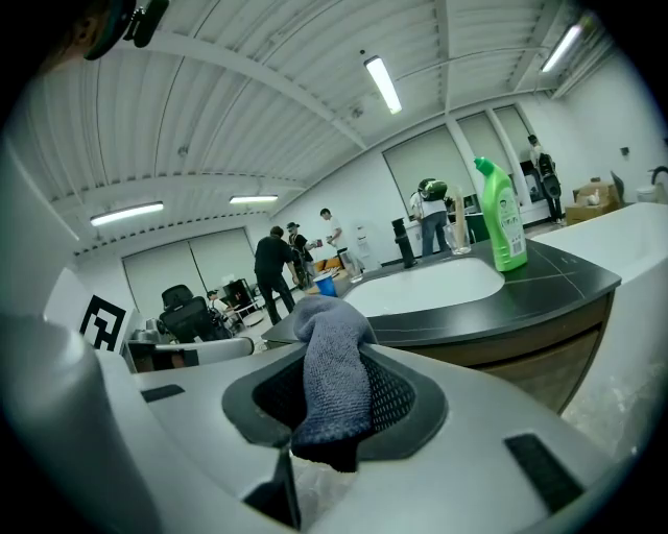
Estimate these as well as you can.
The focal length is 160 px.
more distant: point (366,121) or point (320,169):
point (320,169)
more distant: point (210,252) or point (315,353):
point (210,252)
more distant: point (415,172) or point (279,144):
point (415,172)
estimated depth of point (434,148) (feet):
8.3
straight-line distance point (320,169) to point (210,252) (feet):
11.9
